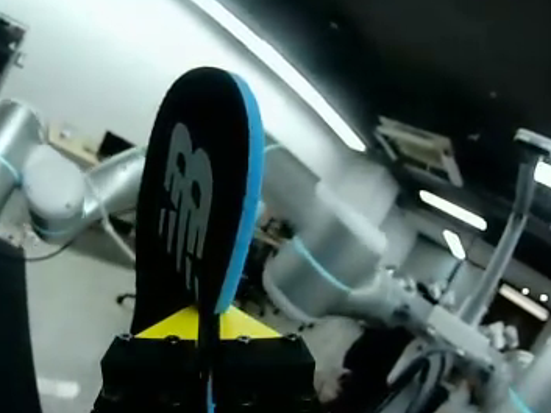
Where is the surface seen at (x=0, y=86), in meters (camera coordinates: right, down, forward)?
(-2.099, -0.918, 1.773)

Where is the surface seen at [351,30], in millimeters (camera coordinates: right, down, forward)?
(953, -1958, 3319)

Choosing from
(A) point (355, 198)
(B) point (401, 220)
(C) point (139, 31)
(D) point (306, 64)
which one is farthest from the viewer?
(B) point (401, 220)

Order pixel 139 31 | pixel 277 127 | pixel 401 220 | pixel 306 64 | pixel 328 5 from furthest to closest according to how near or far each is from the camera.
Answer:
pixel 401 220 → pixel 277 127 → pixel 306 64 → pixel 328 5 → pixel 139 31

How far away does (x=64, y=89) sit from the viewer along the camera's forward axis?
7.690 ft

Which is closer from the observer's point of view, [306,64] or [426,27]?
[426,27]

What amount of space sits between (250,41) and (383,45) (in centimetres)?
152.5

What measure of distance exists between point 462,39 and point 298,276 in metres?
3.08

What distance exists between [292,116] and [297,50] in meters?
0.93

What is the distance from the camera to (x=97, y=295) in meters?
2.02

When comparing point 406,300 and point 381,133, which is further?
point 381,133

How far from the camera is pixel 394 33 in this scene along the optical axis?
117.45 inches

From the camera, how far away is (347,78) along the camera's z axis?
3986mm

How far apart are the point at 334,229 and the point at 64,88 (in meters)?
2.89

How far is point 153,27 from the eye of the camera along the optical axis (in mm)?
2623

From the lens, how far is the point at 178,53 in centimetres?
290.0

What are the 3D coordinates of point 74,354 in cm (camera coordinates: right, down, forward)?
(-101.4, 82.4, 138.4)

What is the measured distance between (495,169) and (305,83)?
9.377 ft

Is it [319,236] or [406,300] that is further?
[406,300]

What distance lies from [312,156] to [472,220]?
2.83 m

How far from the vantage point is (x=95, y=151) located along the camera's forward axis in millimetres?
2537

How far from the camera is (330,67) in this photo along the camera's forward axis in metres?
3.77

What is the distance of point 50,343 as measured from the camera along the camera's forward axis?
52.02 inches
